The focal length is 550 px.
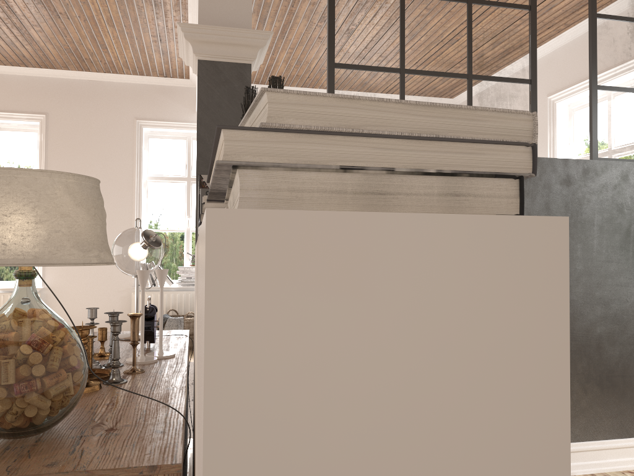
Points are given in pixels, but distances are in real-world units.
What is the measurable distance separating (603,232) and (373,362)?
110 inches

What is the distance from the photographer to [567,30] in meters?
4.97

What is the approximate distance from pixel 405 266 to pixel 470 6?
9.05ft

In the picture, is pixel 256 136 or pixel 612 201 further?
pixel 612 201

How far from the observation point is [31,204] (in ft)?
2.76

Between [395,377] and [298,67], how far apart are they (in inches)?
236

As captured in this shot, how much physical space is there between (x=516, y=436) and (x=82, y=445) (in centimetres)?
75

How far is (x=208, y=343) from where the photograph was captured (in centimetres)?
30

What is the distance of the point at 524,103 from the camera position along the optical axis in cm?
278

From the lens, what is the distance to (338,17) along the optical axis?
8.45 ft

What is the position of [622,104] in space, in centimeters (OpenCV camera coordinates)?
(162, -71, 291)

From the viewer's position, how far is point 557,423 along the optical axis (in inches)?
13.6

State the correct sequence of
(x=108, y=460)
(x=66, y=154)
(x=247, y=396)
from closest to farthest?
(x=247, y=396) < (x=108, y=460) < (x=66, y=154)

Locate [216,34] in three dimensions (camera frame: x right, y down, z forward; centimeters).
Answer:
(-42, -84, 228)

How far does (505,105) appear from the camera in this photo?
108 inches

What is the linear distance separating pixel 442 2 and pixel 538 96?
3235 mm

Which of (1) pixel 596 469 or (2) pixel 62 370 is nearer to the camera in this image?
(2) pixel 62 370

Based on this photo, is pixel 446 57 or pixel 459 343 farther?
pixel 446 57

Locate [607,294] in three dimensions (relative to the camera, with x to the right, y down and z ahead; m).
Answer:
(1.45, 0.28, 2.73)

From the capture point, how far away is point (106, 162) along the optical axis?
6.27 m

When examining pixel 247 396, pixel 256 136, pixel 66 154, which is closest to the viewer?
pixel 247 396

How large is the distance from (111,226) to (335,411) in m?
6.40

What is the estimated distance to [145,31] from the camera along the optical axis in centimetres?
505
